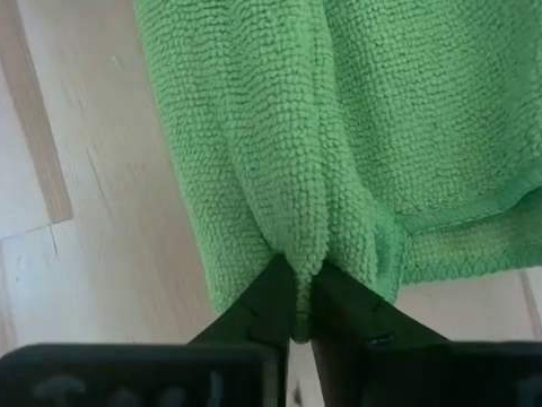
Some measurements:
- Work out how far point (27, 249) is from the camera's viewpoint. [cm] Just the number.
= 12.1
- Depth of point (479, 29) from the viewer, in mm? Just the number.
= 102
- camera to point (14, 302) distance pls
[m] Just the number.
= 0.121
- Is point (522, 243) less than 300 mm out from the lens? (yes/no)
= yes
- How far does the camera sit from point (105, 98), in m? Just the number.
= 0.118
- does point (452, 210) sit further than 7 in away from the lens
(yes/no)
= no
